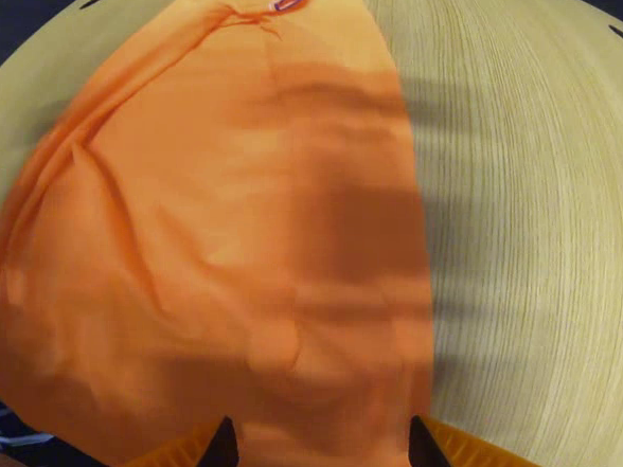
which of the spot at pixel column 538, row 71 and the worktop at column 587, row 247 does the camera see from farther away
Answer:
spot at pixel column 538, row 71
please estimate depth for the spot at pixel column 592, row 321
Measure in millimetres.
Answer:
137
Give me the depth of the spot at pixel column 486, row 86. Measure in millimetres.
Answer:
201
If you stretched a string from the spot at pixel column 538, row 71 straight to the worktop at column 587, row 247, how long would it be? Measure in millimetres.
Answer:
177
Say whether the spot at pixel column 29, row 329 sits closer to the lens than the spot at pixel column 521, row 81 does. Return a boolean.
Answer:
True
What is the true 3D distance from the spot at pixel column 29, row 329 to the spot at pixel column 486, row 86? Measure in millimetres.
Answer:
380
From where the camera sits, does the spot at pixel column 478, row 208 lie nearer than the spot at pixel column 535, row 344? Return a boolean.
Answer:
False
